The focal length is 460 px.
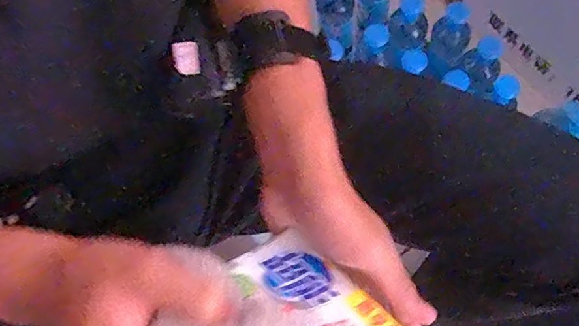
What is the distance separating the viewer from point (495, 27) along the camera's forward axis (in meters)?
0.845

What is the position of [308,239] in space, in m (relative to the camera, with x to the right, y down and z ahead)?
(0.014, 0.050, 0.300)

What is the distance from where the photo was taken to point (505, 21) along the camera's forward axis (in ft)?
2.714

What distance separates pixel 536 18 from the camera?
767 mm

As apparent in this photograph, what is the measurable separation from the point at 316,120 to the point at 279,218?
69 mm

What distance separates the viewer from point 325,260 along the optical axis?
0.964 feet

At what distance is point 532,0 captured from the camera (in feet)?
2.511

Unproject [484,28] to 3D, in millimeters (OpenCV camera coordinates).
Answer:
(372, -255, 862)

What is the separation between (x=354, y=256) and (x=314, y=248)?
0.035 metres

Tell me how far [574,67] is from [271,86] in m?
0.665

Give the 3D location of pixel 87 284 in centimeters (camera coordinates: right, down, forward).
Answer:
(-9.5, 6.0, 24.1)

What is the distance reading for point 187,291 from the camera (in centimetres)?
23.7

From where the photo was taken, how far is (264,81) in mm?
314

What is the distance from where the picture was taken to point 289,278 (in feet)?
0.937

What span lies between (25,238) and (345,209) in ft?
0.574

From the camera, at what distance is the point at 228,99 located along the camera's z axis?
324 mm

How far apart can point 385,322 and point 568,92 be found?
2.291 ft

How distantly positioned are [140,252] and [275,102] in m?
0.123
